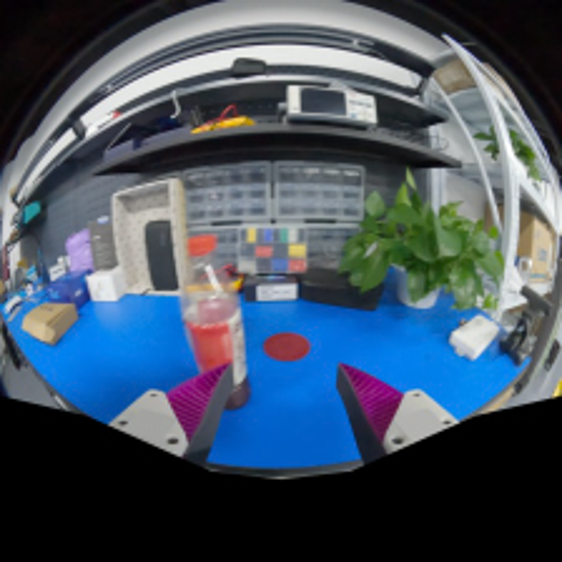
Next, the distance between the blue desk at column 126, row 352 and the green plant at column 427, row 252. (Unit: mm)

About 642 mm

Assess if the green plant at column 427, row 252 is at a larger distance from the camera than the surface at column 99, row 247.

No

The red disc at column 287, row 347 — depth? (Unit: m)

About 0.407 m

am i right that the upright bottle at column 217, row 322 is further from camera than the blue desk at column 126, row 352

No

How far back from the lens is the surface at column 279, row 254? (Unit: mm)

About 629 mm

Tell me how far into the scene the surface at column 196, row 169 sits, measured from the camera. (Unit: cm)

About 57.7 cm

